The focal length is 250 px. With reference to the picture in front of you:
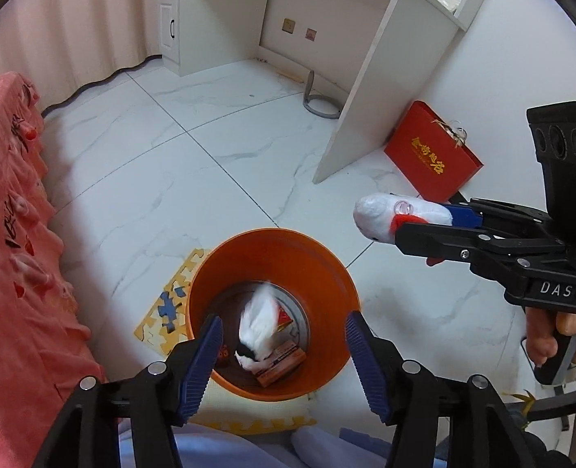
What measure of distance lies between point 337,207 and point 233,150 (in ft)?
1.412

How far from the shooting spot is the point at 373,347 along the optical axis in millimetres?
83

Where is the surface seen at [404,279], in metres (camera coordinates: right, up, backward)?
(0.387, -0.144, -0.759)

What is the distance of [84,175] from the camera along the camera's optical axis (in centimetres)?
71.7

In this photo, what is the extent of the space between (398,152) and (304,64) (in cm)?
75.3

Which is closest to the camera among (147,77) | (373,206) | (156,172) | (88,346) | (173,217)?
(373,206)

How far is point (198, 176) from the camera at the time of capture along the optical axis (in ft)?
2.629

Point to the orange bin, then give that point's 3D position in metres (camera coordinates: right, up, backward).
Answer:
[337, 289], at (0.075, -0.083, -0.364)

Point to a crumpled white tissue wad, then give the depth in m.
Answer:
(258, 330), 0.480 m

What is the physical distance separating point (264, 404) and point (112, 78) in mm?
1856

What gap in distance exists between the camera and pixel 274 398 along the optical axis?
0.760 feet

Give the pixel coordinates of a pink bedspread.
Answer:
(3, 265)

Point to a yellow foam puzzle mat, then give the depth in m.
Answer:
(166,318), 0.551 m

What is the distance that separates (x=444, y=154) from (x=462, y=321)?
640 millimetres

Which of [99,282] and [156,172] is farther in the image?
[156,172]

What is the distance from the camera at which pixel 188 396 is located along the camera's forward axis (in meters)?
0.063

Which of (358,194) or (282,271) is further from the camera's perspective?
(358,194)

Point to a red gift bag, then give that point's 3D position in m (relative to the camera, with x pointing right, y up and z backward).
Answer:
[431,158], at (0.578, 0.317, -0.866)

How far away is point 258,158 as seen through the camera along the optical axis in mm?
888

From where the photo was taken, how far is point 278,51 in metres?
1.251

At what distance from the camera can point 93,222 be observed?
63.9 centimetres

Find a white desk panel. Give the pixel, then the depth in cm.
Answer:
(370, 85), 55.6 cm

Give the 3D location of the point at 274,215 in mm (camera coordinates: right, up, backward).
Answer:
(-42, 58, -779)
